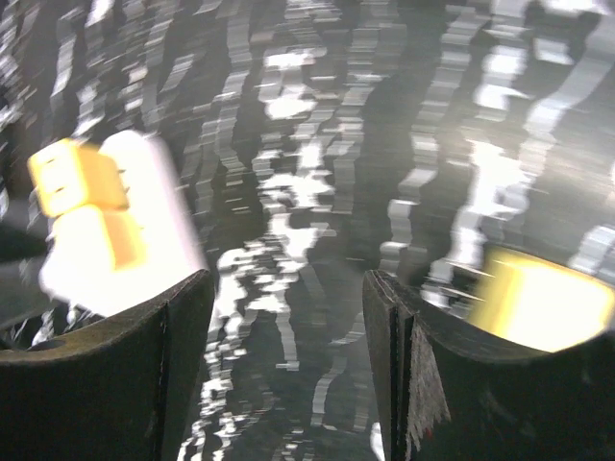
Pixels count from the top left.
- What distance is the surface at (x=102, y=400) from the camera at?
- 6.6 cm
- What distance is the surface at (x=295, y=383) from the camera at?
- 25.2 cm
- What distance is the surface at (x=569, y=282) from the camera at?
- 15.6 cm
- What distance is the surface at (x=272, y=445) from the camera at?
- 26.6 cm
